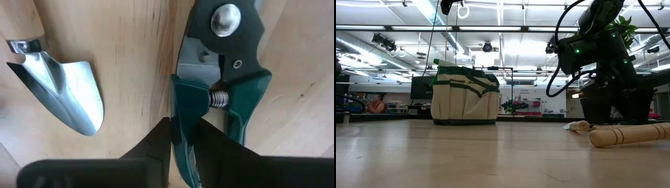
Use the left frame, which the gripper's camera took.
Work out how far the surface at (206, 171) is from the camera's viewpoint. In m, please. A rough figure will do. 0.08
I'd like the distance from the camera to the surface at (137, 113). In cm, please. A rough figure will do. 12
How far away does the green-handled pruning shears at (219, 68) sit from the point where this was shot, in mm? 81
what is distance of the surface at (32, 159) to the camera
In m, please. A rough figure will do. 0.16
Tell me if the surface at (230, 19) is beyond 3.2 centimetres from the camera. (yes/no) Yes.
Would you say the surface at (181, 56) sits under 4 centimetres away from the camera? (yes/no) No.
